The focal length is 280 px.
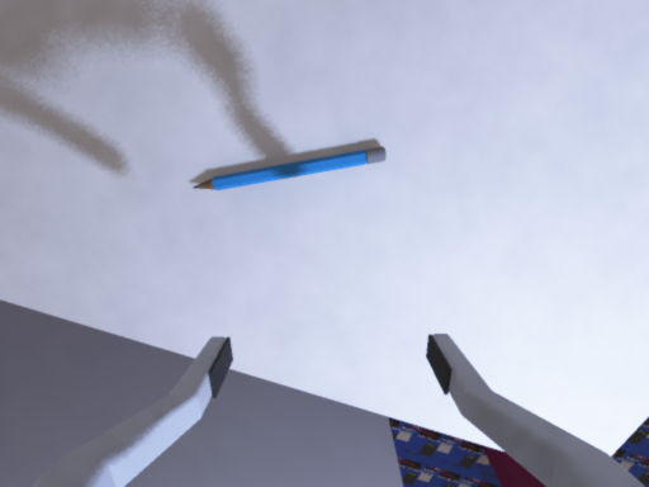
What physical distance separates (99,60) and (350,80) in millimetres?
152

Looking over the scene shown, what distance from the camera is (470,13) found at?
0.158 metres

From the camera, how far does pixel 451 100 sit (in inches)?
6.74

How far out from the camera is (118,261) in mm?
209

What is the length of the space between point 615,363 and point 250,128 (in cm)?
33.2

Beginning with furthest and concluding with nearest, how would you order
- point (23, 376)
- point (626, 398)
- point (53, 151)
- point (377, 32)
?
point (23, 376) > point (626, 398) > point (53, 151) > point (377, 32)

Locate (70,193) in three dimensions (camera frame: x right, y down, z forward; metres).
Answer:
(-0.176, -0.035, 0.194)

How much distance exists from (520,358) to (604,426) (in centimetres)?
11.2

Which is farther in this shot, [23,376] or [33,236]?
[23,376]

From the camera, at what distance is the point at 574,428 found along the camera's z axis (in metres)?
0.247

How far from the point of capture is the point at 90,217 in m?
0.199

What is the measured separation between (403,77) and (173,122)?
0.146 meters

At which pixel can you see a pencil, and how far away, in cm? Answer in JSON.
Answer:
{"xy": [295, 169], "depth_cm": 17.7}

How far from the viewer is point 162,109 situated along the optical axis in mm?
176

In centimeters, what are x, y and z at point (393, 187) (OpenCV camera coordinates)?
(4.6, -3.8, 18.8)

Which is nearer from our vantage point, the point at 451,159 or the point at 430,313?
the point at 451,159

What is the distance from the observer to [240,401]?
0.589 m

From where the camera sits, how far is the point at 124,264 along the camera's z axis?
0.686ft
